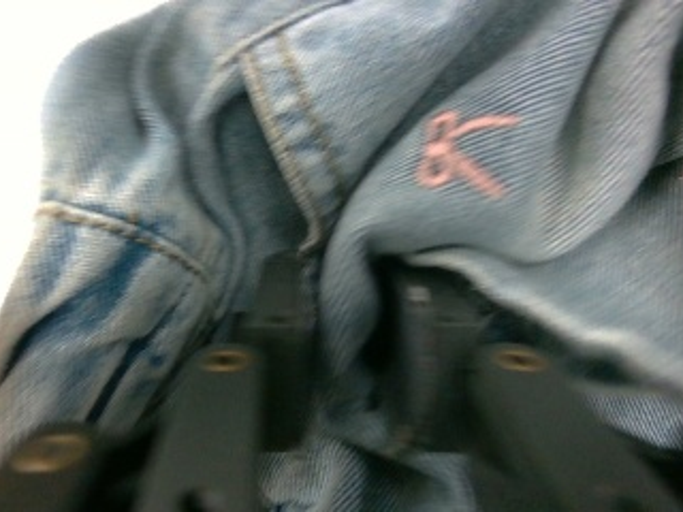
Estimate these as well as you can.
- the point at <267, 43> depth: 79 mm
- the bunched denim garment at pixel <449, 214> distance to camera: 83 mm
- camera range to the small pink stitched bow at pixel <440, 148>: 82 mm
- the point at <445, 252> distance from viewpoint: 86 mm
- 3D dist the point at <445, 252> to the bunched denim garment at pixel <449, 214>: 8 mm
